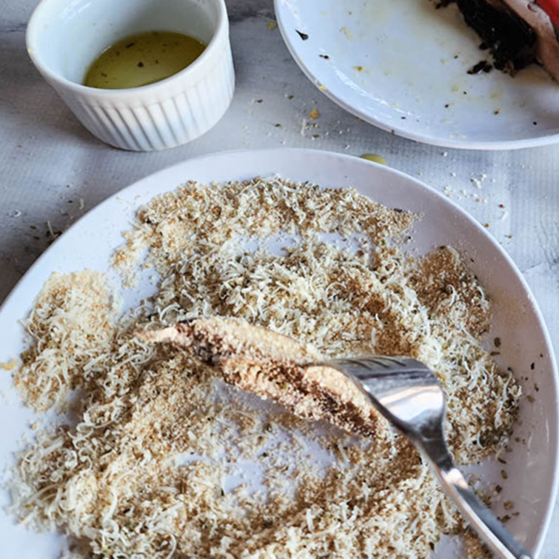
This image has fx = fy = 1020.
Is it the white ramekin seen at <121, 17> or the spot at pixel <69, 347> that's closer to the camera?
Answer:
spot at pixel <69, 347>
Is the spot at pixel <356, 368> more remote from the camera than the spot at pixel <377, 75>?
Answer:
No
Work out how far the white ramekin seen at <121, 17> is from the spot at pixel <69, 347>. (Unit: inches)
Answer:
6.1
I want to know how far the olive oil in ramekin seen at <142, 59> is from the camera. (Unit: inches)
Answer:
18.1
